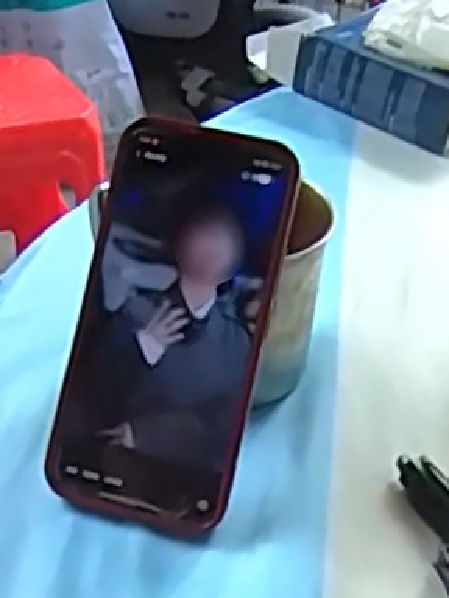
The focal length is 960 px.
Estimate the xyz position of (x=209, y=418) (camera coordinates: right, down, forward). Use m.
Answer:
(-0.006, 0.047, 0.396)

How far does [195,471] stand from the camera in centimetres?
39.6

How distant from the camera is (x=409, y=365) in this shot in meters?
0.500

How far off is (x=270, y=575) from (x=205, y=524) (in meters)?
0.032

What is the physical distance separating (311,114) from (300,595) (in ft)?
1.488

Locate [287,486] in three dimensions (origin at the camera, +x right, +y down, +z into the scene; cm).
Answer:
(2.6, 7.9, 42.1)

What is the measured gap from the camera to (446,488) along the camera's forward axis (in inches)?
16.53

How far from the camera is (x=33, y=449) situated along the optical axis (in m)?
0.434

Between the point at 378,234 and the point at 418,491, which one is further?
the point at 378,234

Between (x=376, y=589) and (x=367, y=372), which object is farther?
(x=367, y=372)

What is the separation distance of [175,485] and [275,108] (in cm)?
44.5

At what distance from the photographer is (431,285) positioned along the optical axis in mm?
560

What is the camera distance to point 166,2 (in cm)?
240.2

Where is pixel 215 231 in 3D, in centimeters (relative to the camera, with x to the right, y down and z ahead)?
(-0.4, -2.8, 39.6)

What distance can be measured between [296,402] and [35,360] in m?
0.131

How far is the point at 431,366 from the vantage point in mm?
502

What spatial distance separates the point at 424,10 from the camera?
713mm

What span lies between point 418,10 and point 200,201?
407 mm

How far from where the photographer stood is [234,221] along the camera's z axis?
39.5cm

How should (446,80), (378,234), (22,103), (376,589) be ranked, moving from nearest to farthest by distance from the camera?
(376,589) → (378,234) → (446,80) → (22,103)

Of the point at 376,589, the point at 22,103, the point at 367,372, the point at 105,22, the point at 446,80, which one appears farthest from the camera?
the point at 105,22

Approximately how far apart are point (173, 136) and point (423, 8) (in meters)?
0.393

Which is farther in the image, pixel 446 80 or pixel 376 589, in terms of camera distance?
pixel 446 80
